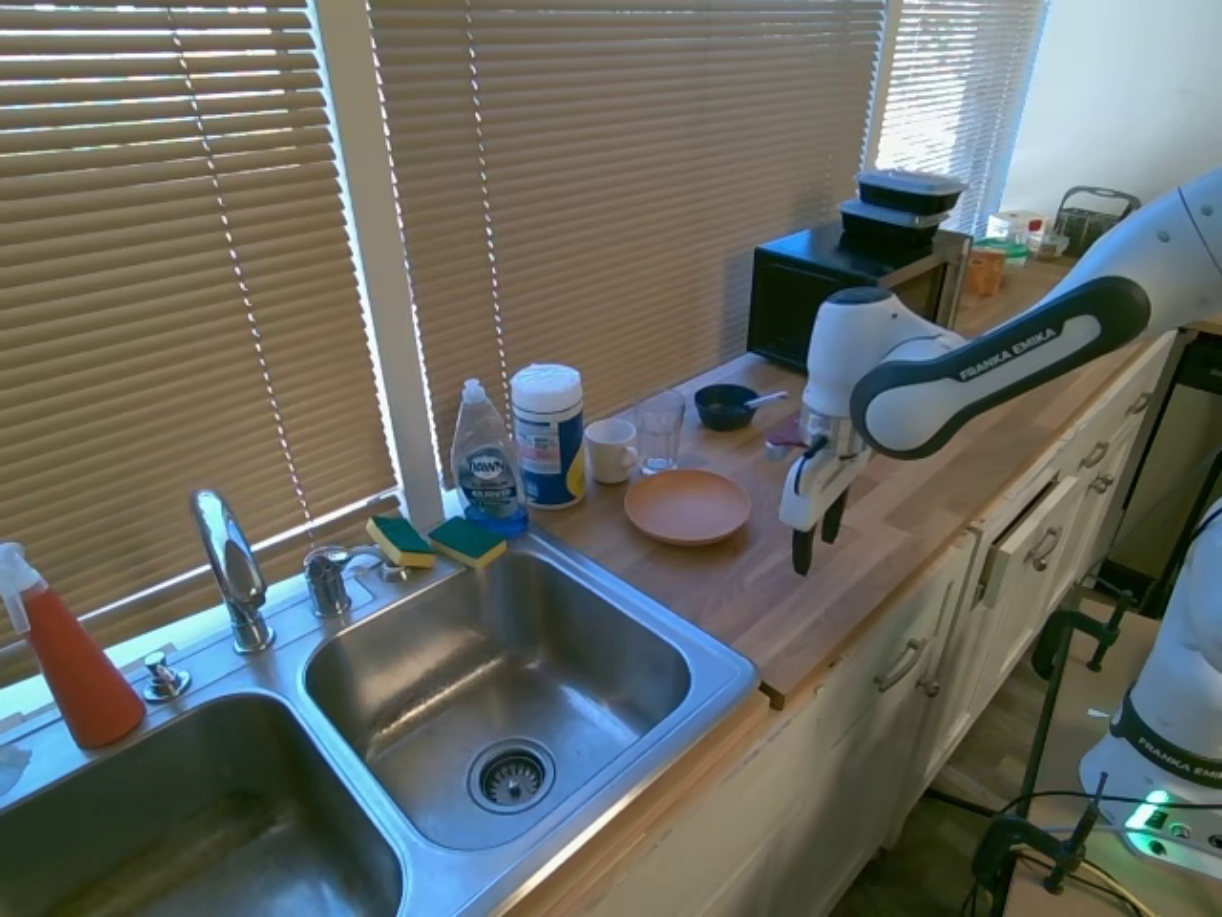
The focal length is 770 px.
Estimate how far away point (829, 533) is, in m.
1.017
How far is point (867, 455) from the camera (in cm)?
98.6
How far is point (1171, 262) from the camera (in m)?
0.618
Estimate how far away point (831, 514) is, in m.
1.003
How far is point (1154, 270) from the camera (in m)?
0.622
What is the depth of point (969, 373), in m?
0.687
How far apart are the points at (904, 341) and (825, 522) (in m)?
0.297
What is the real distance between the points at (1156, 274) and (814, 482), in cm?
35.8
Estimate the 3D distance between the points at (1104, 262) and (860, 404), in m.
0.230
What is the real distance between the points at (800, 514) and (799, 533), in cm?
7.1
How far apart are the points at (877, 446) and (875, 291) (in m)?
0.180
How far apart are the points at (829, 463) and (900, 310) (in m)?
0.182
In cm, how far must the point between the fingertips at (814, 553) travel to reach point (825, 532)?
4.2
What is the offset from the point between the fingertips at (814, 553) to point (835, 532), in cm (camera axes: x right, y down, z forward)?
3.2, -2.6, 1.6
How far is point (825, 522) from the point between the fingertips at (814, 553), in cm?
4.7
